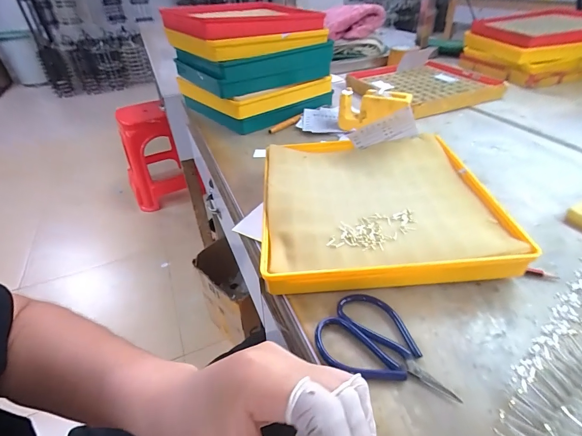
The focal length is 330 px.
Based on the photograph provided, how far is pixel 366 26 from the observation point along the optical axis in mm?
1064

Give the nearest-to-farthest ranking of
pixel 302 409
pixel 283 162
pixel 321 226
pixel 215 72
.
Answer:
pixel 302 409 → pixel 321 226 → pixel 283 162 → pixel 215 72

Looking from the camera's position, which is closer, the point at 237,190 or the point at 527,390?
the point at 527,390

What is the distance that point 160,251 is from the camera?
1.555 m

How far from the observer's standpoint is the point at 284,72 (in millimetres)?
653

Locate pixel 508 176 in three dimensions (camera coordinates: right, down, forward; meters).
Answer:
(0.345, -0.066, 0.517)

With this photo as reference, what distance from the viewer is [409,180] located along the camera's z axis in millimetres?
441

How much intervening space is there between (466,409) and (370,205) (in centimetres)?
22.8

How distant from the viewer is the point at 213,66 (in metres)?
0.613

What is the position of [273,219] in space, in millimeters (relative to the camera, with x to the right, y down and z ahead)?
(-20, 1, 379)

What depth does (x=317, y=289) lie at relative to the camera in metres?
0.333

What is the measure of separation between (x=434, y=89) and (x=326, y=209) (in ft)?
1.967

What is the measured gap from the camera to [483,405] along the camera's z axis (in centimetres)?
24.4

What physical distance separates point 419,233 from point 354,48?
0.889 metres

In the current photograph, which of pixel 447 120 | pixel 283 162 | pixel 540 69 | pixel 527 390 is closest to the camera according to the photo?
pixel 527 390

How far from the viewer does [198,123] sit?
0.746 meters

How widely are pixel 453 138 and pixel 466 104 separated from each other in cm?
17.3

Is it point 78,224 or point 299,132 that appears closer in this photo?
point 299,132

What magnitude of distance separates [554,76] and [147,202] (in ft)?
5.661

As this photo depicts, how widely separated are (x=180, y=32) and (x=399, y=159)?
0.534 metres

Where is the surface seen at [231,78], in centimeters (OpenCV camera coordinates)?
(-11.1, -26.1, 61.0)

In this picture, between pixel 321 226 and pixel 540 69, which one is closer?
pixel 321 226

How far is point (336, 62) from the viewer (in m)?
1.035
